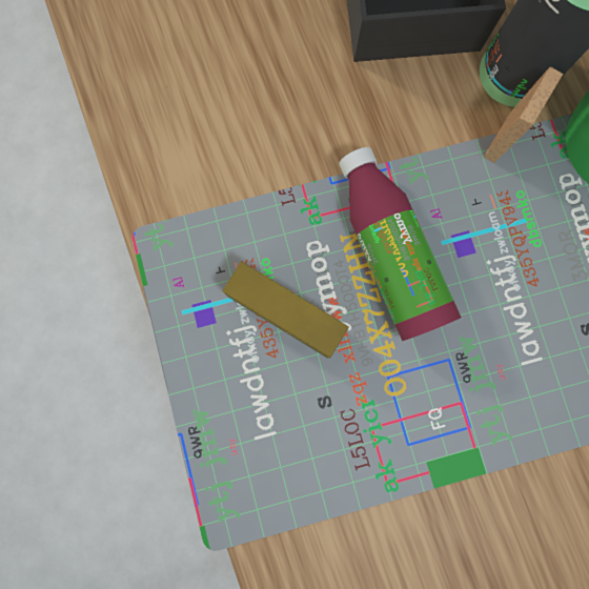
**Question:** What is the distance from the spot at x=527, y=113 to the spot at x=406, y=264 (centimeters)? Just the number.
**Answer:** 14.7

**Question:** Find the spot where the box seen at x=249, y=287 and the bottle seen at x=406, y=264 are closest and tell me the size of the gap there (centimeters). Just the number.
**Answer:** 3.8

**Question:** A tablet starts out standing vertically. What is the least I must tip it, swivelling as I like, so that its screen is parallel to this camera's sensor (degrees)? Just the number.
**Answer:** 82

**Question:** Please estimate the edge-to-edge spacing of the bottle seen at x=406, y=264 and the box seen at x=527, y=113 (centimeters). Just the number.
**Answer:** 9.1

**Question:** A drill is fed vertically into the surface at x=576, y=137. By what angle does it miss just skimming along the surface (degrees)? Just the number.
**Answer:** 9

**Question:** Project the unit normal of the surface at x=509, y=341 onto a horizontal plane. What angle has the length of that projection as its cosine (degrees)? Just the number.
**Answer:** 90

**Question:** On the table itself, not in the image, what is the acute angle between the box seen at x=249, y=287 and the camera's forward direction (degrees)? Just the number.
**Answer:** 59

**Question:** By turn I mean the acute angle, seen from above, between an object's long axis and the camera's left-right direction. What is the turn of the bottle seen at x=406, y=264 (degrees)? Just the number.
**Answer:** 68

